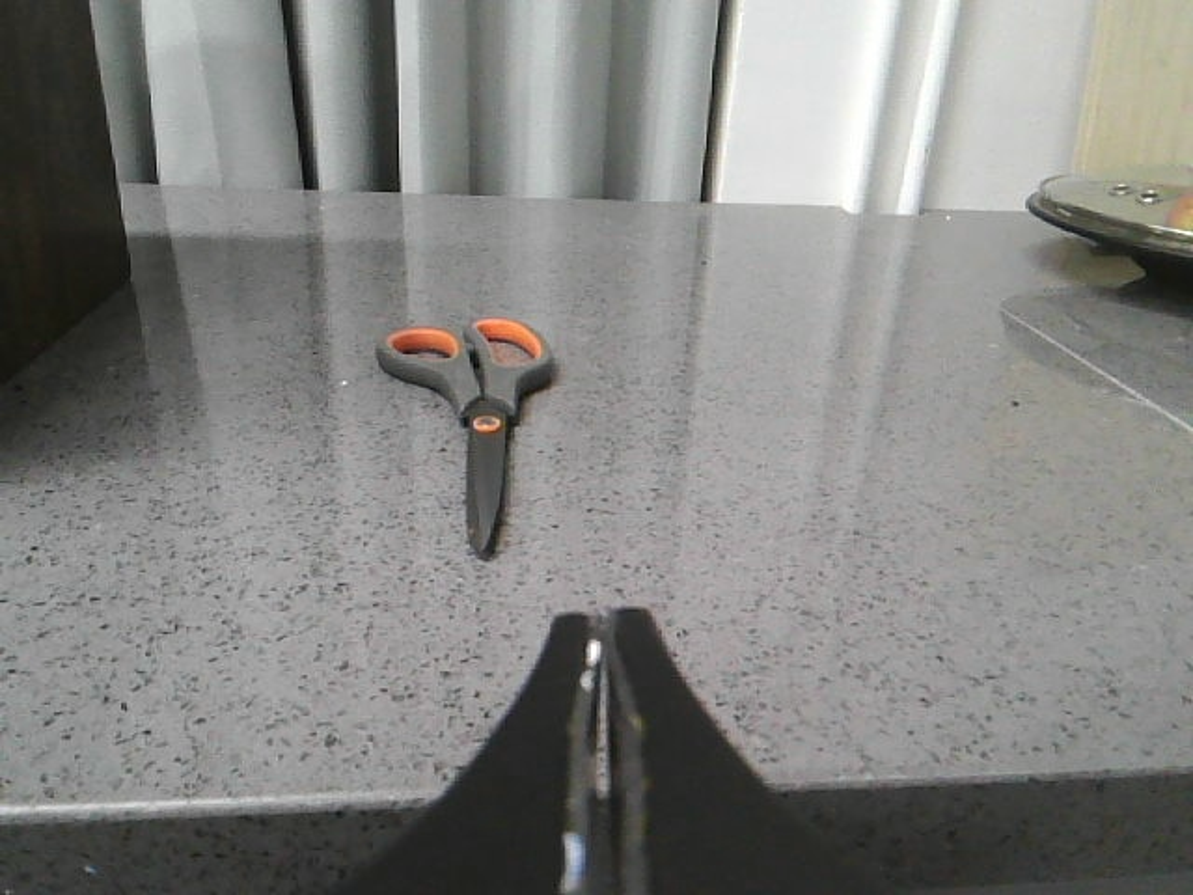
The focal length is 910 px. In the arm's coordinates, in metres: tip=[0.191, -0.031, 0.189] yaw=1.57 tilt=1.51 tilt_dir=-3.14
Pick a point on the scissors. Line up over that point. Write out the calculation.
Scissors: pixel (470, 371)
Spot straight below the gripper: below the image
Offset right in the image ≈ -0.054 m
Offset up in the image ≈ 0.277 m
Image right, in the arm's axes = (cos(yaw), sin(yaw)) = (cos(1.57), sin(1.57)) = (0.001, 1.000)
Image up, in the arm's axes = (-sin(yaw), cos(yaw)) = (-1.000, 0.001)
Move = offset right × image right + offset up × image up = -0.054 × (0.001, 1.000) + 0.277 × (-1.000, 0.001) = (-0.277, -0.054) m
New position = tip + move = (0.191, -0.031) + (-0.277, -0.054) = (-0.086, -0.085) m
Length of the move = √((-0.277)² + (-0.054)²) = 0.282 m
Lined up already (within 0.02 m)? 0.282 ≥ 0.02, so no
